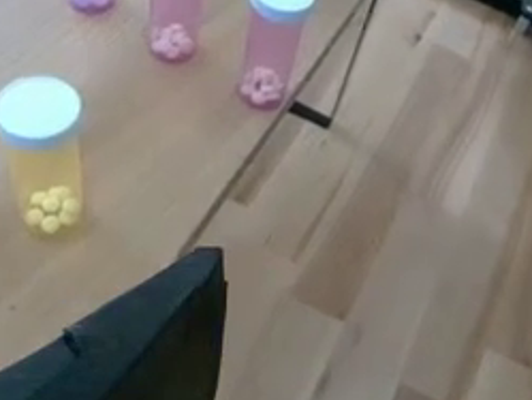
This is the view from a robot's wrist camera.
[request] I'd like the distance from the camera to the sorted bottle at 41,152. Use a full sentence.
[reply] The distance between the lens and the sorted bottle at 41,152 is 22.2 cm.
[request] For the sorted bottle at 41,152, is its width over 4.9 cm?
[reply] Nope
